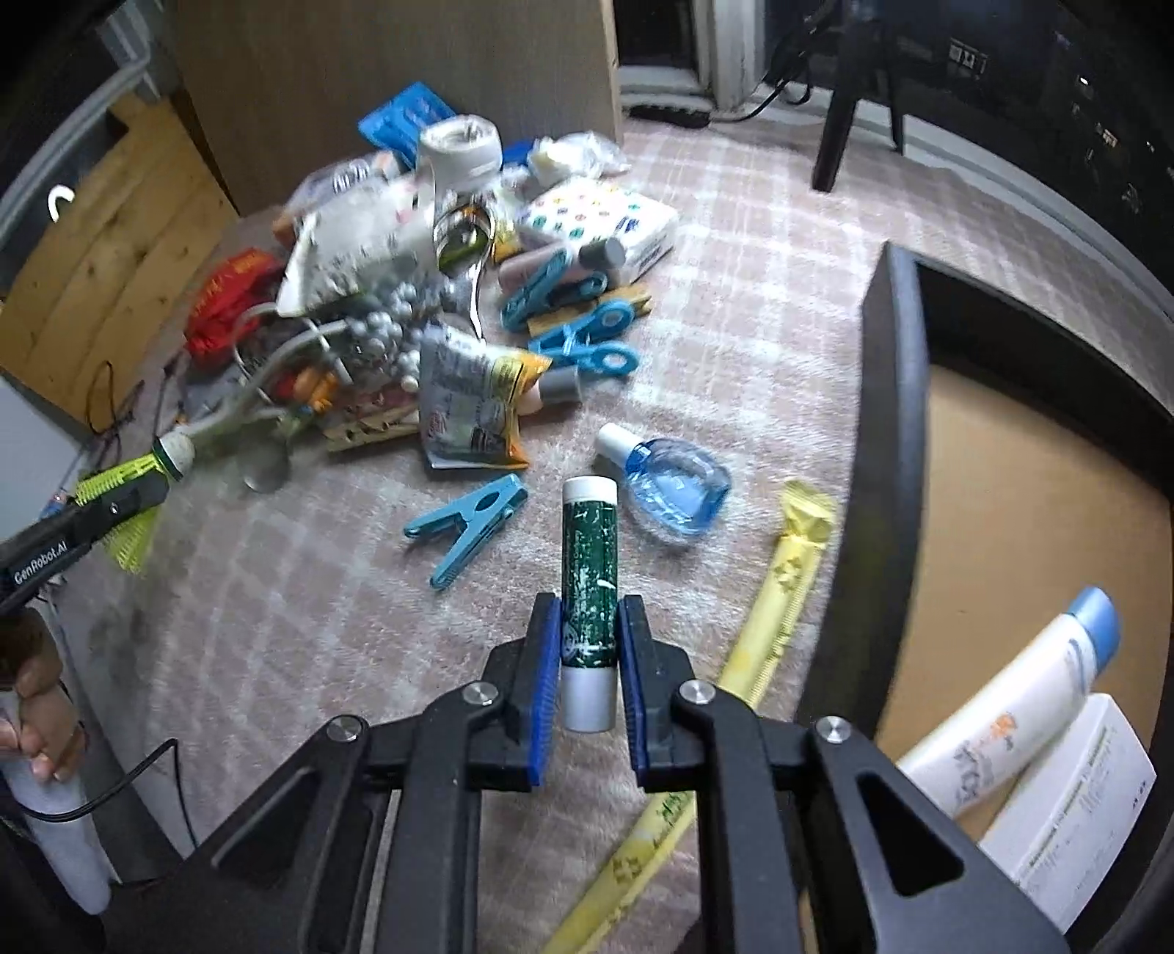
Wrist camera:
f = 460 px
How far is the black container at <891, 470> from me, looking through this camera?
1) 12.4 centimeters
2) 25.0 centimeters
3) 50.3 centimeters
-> 1
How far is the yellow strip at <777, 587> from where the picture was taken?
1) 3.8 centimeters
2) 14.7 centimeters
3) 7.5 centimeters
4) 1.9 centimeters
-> 2
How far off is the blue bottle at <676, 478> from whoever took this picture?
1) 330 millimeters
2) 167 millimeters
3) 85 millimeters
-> 2
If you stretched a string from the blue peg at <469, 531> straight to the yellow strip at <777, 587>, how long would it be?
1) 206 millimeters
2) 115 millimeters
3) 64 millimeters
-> 2
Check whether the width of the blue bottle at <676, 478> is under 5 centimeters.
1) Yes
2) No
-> 1
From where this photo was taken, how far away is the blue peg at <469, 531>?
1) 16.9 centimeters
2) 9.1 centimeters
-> 1
